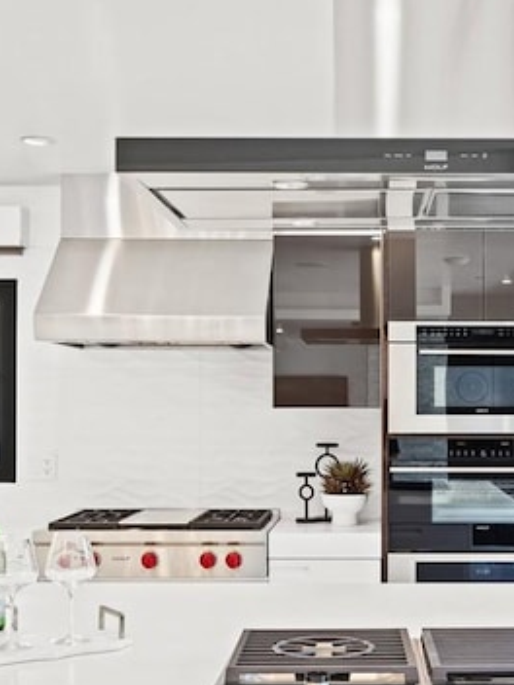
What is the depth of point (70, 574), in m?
1.926
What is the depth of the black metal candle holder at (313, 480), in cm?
453.5
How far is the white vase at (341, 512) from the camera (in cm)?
428.1
